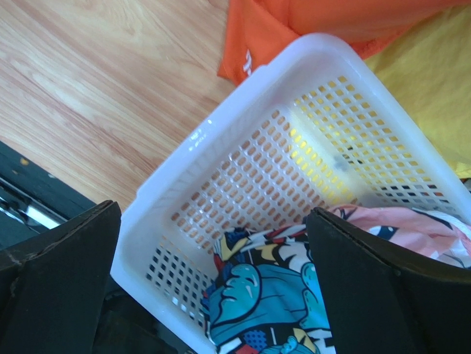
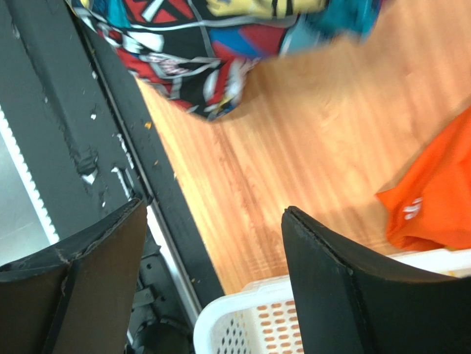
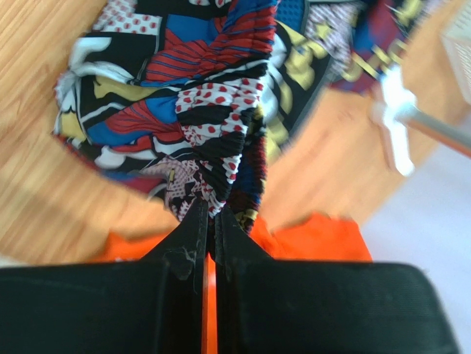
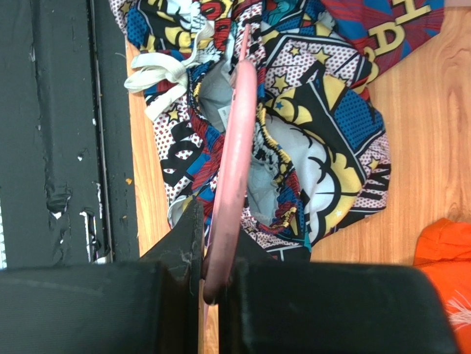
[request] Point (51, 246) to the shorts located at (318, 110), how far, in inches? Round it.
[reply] 13 inches
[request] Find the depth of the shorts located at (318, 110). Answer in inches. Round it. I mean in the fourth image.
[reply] 12 inches
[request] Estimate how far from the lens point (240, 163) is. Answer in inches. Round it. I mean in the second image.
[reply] 13 inches
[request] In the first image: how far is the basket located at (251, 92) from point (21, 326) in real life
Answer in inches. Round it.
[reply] 8 inches
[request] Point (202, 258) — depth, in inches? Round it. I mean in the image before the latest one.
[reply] 3 inches
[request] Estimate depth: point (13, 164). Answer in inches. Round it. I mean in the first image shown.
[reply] 13 inches
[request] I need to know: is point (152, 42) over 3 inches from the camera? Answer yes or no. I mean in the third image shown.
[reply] yes
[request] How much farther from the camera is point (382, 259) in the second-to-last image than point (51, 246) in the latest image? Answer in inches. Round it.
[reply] 12 inches
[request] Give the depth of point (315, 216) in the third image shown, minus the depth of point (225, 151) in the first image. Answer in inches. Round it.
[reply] 8 inches
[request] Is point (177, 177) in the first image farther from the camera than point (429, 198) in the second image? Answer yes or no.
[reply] no
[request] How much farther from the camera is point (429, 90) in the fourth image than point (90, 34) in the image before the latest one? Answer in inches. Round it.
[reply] 7 inches
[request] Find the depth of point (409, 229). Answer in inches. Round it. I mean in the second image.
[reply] 12 inches
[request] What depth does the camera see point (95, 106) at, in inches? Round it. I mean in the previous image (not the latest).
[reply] 8 inches
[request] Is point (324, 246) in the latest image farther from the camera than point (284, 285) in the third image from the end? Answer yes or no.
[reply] yes
